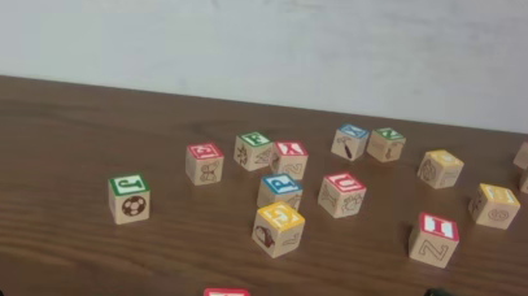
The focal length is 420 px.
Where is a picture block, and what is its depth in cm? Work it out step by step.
Position in the image: (130, 194)
Edges: (129, 175), (129, 222)
Size in the image = 222 - 175 = 47 px
True size ≈ 4.1 cm
Depth = focal length · true size / size in the image = 420 · 4.1 / 47 = 36.6 cm
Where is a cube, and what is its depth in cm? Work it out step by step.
Position in the image: (279, 222)
Edges: (259, 209), (297, 247)
Size in the image = √((297 - 259)² + (247 - 209)²) = 54 px
True size ≈ 4.7 cm
Depth = focal length · true size / size in the image = 420 · 4.7 / 54 = 36.6 cm
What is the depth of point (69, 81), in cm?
62.6
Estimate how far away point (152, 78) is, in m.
0.617
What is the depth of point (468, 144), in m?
0.568
